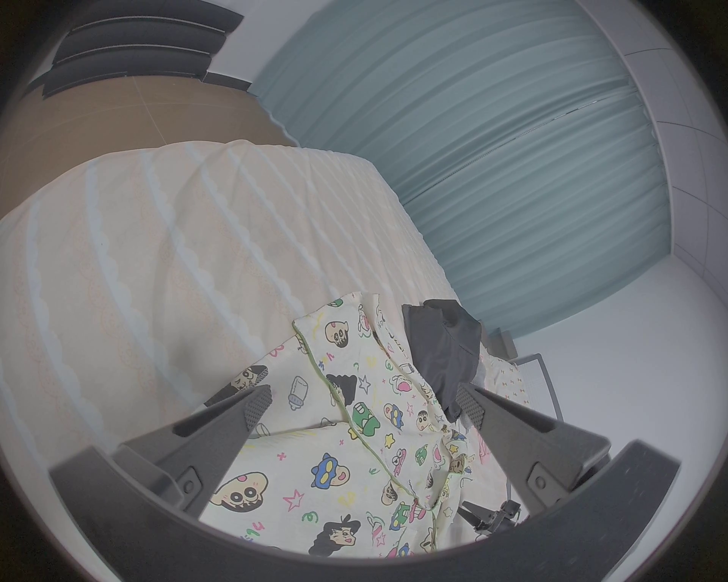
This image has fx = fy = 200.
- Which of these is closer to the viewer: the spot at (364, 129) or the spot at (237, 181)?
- the spot at (237, 181)
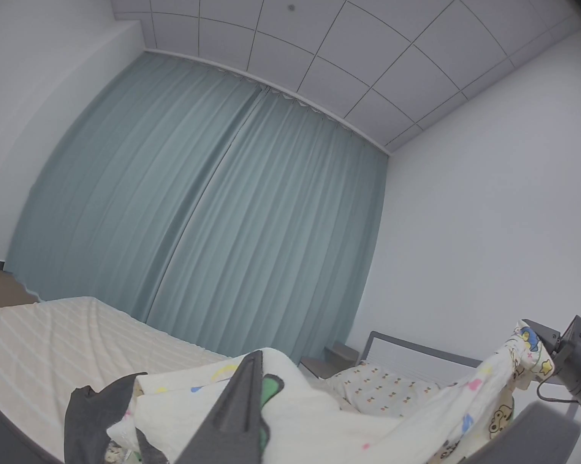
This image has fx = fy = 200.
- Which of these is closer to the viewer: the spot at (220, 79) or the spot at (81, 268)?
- the spot at (81, 268)
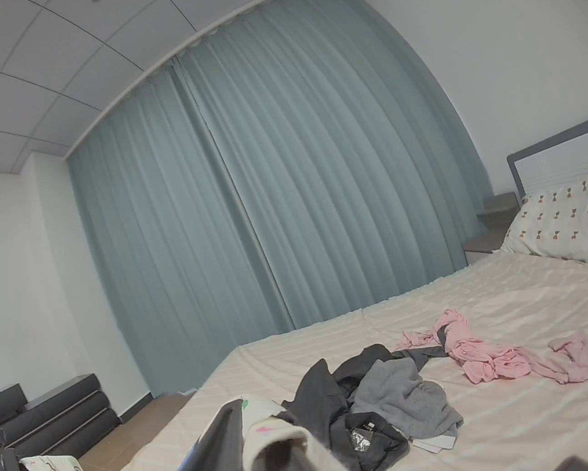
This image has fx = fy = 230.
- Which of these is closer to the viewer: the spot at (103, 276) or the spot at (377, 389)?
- the spot at (377, 389)
